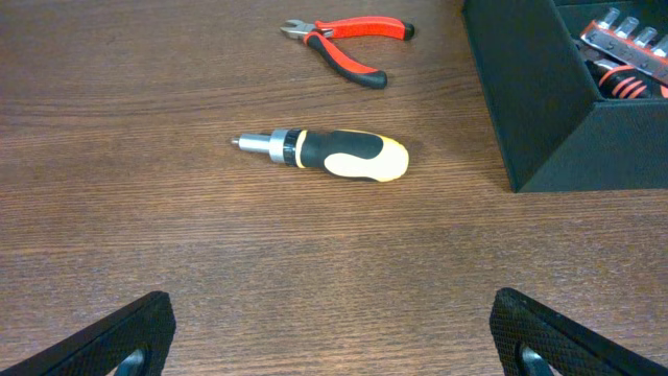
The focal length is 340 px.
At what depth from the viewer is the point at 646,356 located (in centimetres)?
16.5

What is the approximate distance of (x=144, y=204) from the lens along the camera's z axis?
22.3 centimetres

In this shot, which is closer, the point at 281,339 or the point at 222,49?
the point at 281,339

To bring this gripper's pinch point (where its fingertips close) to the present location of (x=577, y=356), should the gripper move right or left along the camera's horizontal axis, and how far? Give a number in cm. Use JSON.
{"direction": "right", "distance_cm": 4.7}

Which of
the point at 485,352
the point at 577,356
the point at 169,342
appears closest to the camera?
the point at 577,356

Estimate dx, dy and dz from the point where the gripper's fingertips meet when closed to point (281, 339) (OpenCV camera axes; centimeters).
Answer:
(-2.8, 4.6, 8.4)

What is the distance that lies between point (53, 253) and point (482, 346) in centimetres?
25.8

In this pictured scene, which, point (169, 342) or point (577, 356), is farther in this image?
point (169, 342)

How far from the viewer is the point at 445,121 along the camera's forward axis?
24.1cm

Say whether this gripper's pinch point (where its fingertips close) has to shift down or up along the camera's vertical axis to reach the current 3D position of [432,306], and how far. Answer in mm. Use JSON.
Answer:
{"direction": "down", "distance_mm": 30}

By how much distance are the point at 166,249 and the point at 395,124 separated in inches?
6.75

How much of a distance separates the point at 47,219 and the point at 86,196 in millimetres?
26

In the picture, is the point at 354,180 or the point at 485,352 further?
the point at 354,180

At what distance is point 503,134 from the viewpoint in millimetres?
227

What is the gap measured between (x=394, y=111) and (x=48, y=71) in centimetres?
29.8

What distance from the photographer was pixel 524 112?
0.657ft

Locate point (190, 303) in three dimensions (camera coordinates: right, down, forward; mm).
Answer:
(-82, 65, 191)

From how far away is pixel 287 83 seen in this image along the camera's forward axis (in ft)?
0.878

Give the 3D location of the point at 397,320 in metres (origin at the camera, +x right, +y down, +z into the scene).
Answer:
(0.033, 0.070, 0.181)

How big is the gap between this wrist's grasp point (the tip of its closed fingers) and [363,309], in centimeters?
9.6

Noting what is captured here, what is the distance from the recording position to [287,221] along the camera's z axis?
21.1 centimetres

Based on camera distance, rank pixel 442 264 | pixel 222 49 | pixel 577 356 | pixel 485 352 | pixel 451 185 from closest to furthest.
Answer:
pixel 577 356 < pixel 485 352 < pixel 442 264 < pixel 451 185 < pixel 222 49

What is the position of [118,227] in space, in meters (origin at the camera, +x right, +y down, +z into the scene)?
(-0.139, 0.025, 0.216)

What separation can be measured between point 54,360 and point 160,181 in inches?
7.47

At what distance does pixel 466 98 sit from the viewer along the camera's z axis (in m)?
0.249

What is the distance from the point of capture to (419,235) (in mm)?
202

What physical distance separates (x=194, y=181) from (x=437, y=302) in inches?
6.74
